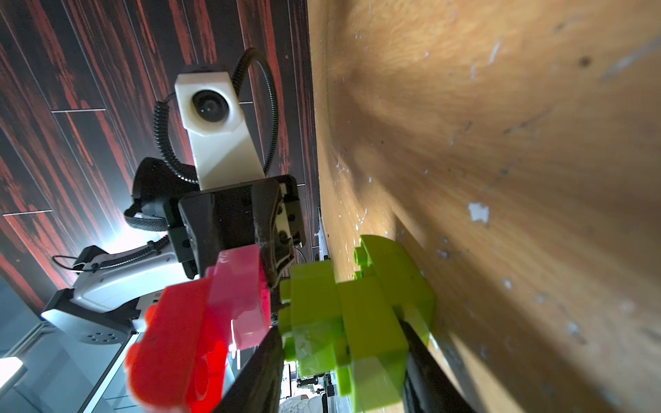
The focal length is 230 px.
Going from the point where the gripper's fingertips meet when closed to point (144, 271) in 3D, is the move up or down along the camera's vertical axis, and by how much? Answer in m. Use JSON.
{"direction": "down", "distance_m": 0.027}

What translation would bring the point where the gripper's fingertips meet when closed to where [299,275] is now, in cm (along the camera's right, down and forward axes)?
(-1.5, -2.2, 0.3)

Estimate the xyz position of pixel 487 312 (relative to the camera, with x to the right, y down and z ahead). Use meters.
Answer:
(0.042, 0.027, 0.063)

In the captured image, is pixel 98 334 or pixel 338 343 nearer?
pixel 338 343

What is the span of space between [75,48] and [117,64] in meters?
0.084

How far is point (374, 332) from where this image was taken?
2.99 inches

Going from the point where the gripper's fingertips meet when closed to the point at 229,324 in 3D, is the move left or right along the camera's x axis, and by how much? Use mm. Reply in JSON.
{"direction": "left", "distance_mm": 43}

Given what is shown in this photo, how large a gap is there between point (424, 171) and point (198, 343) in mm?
99

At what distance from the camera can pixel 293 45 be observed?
0.572 metres

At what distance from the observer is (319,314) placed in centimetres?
8.2

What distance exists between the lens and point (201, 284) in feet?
0.321

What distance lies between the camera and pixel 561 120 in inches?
1.63

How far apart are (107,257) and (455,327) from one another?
387mm

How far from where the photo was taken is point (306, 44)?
575 mm

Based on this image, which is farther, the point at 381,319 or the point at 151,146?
the point at 151,146

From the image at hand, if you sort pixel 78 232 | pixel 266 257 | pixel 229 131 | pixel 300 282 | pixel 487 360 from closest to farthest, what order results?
1. pixel 487 360
2. pixel 300 282
3. pixel 266 257
4. pixel 229 131
5. pixel 78 232

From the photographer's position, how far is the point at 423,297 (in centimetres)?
8.8

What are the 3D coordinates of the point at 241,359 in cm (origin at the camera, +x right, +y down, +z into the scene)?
(-6.8, 10.9, 17.4)

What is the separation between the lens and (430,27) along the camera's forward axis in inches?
2.96

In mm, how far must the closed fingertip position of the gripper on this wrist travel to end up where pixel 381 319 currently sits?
26

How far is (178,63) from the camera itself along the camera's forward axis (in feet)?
1.863

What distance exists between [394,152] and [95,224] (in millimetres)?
1004

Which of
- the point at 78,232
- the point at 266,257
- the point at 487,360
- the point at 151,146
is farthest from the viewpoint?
the point at 78,232

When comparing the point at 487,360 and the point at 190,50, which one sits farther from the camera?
the point at 190,50

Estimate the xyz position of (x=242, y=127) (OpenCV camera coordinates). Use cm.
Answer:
(-6.2, -5.0, 16.0)

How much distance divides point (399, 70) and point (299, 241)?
0.150 meters

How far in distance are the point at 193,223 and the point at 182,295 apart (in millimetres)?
64
